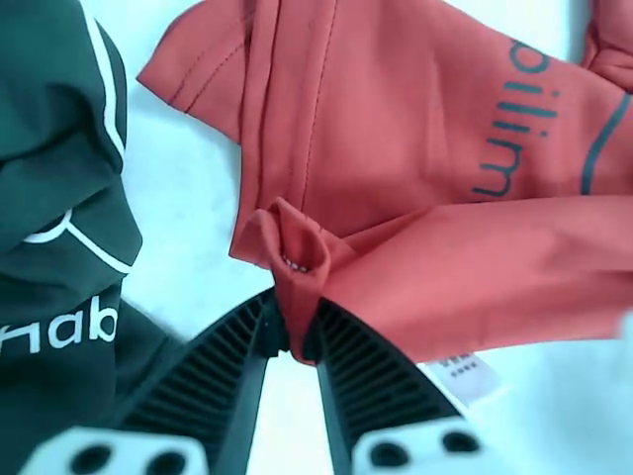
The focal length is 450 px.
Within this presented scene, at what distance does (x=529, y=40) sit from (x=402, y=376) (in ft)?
0.490

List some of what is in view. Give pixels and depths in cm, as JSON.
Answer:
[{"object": "dark shirt", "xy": [53, 189], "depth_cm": 14.5}]

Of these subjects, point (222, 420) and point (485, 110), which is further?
point (485, 110)

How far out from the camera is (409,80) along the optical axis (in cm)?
16.9

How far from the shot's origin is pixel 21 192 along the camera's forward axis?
0.455ft

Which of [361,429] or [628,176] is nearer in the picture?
[361,429]

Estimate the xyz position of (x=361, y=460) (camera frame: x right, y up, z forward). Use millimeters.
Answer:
(7, -35, 72)

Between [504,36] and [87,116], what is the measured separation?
14.8 cm

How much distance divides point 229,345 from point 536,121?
0.139 meters

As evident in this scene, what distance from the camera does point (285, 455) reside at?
0.200 meters

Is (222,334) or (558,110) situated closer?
(222,334)

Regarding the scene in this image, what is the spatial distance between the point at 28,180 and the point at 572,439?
23.3cm

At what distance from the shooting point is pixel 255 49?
169mm

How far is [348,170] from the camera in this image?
170 millimetres

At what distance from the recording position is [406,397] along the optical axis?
0.290 feet

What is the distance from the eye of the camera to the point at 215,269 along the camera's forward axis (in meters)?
0.189

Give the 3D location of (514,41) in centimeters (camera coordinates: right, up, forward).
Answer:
(7.4, 7.3, 16.6)

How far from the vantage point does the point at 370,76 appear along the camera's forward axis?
0.550 feet
